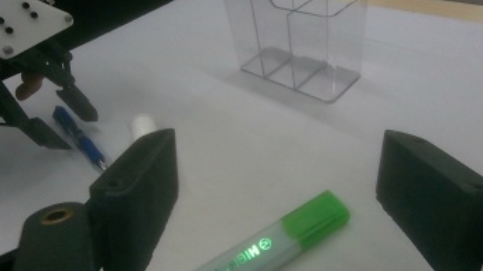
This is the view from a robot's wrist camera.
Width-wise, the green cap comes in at 23 millimeters.
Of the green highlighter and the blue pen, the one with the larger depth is the blue pen.
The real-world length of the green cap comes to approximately 40 millimeters.
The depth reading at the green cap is 194 millimeters.
